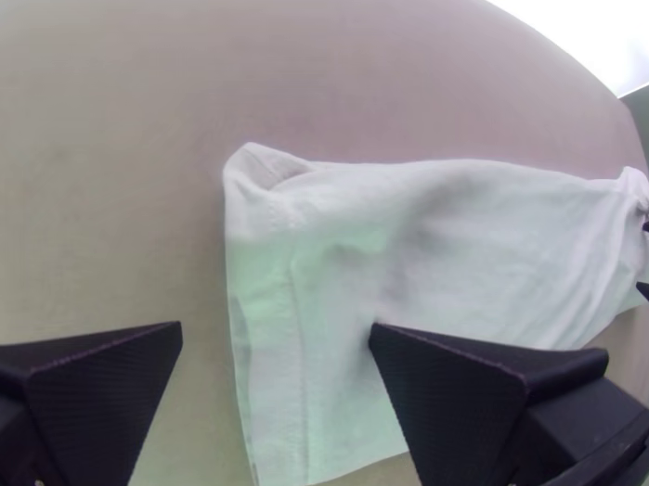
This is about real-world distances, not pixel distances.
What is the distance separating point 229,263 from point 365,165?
8.1cm

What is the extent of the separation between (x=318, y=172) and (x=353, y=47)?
0.10 m

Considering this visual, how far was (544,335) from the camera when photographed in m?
0.17

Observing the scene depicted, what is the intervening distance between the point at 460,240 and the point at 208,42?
0.556 feet

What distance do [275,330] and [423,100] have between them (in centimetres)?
16.3

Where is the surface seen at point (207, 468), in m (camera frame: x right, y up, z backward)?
(-0.052, -0.111, -0.120)

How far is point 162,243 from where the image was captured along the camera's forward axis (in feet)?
0.41

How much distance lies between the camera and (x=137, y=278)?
0.12m

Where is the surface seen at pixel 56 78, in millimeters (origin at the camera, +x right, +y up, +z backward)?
(-143, 95, -112)

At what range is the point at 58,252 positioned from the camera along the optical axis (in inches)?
4.28

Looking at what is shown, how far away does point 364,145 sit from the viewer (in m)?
0.16

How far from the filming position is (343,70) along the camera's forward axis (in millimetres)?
167

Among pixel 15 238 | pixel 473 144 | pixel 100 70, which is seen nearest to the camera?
pixel 15 238

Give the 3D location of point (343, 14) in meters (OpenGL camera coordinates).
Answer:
(0.019, 0.152, -0.174)

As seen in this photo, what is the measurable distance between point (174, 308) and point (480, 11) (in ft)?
1.22

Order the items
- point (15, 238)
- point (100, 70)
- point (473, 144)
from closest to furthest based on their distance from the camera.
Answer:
point (15, 238), point (100, 70), point (473, 144)

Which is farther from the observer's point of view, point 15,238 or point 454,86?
point 454,86

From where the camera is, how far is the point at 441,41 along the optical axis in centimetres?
20.1

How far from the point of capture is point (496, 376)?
0.05 m

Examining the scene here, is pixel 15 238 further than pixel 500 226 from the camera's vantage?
No

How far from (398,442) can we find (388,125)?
0.17 m

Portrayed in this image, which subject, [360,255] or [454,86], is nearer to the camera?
[360,255]

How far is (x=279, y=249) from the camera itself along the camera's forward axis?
4.42 inches
